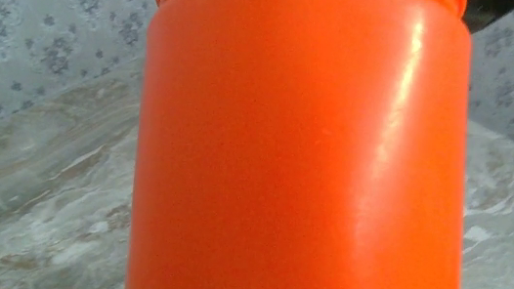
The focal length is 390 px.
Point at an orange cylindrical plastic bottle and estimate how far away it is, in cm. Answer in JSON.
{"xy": [293, 278], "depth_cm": 4.8}
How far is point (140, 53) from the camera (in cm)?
58.5
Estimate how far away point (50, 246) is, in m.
0.337
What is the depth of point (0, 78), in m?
0.429
